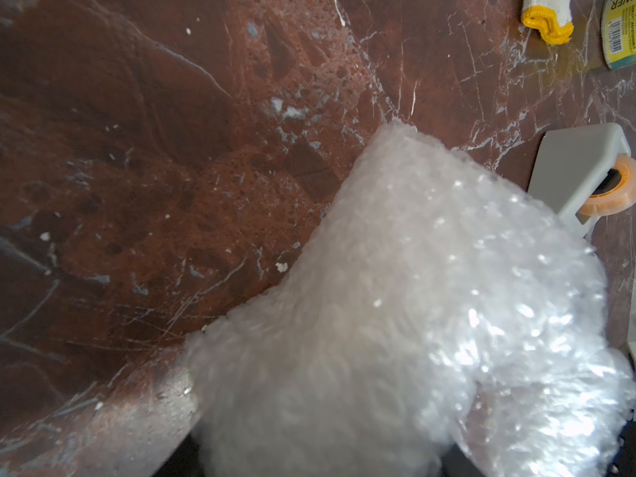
As for the spot at (119,141) and the spot at (608,181), the farther away is the spot at (608,181).
Of the spot at (181,247) and the spot at (294,156), the more remote from the camera is the spot at (294,156).
Between the spot at (412,52) and the spot at (572,136), the one lying at greater depth is the spot at (572,136).
The spot at (495,72) is at a depth of 0.212 metres.
Going straight from the spot at (181,247) to the spot at (119,141) covers 0.043 metres.
